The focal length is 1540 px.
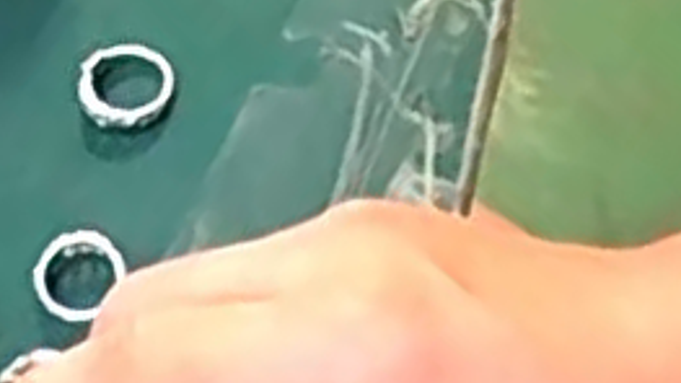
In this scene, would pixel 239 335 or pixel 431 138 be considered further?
pixel 431 138

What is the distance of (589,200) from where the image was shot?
1.138m

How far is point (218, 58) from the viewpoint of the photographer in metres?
0.383

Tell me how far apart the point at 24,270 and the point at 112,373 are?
0.122 metres

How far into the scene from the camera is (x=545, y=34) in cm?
119.3

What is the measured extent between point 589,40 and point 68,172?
86.4 centimetres

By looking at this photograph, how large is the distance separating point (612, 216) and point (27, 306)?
840mm

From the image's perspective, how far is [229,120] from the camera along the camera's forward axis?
1.231 feet

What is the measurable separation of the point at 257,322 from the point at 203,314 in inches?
0.42

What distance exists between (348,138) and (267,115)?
0.021 metres

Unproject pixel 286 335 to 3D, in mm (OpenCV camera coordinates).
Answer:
(-8, 22, 239)

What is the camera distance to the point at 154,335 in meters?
0.249

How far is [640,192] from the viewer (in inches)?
45.72

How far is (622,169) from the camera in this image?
114.9 cm

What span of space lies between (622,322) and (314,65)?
0.141 m

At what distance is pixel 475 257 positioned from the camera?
254 mm

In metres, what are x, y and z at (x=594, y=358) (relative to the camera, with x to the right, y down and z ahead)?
(0.042, 0.028, 0.250)

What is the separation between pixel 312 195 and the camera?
1.195 ft

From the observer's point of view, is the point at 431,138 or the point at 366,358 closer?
the point at 366,358

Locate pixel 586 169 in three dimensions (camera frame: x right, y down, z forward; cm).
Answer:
(18.3, -1.7, 113.7)
